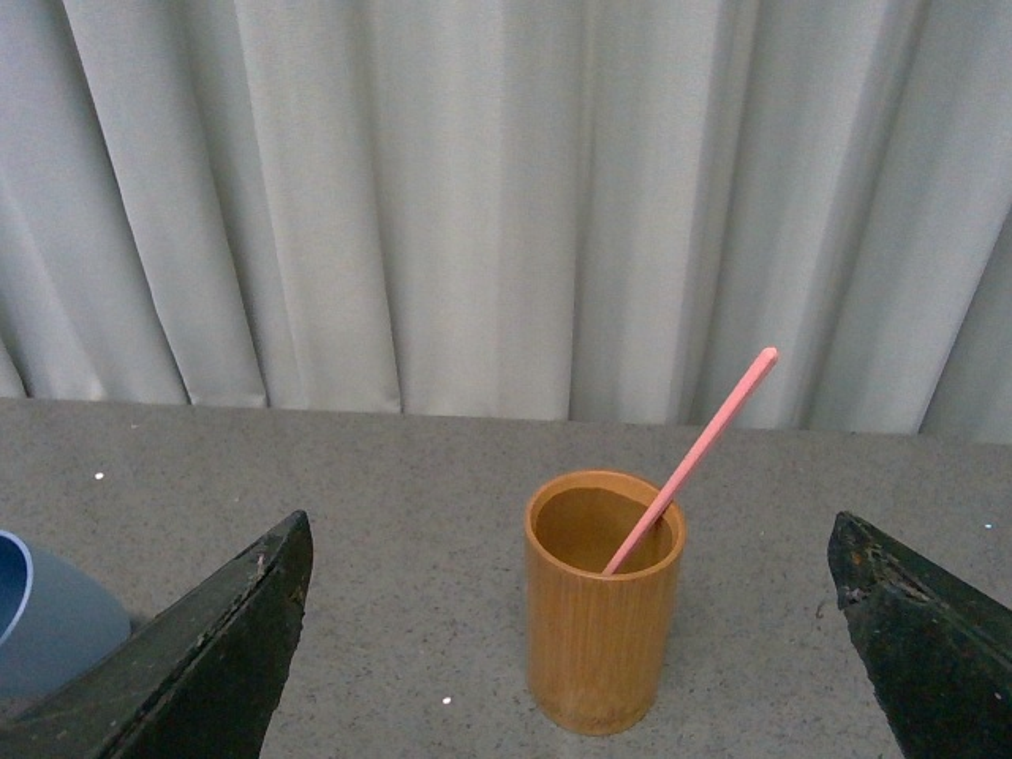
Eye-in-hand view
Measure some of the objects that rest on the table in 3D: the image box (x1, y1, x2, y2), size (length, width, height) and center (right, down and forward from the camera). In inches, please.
1. orange cup: [525, 470, 686, 735]; [3.1, 3.0, 5.1]; [1.9, 5.1, 13.9] in

